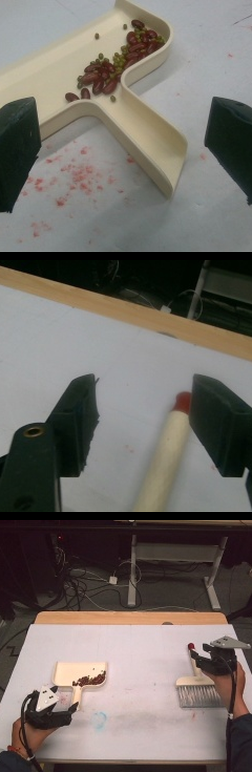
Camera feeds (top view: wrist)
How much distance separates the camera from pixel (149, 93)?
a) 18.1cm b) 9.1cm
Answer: a)
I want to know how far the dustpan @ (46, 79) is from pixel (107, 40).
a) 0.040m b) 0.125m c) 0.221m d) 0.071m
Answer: d)
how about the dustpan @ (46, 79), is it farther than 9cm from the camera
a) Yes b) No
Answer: a)
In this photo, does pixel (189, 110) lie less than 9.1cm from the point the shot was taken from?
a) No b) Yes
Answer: a)
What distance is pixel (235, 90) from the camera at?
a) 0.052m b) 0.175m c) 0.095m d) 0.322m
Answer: b)
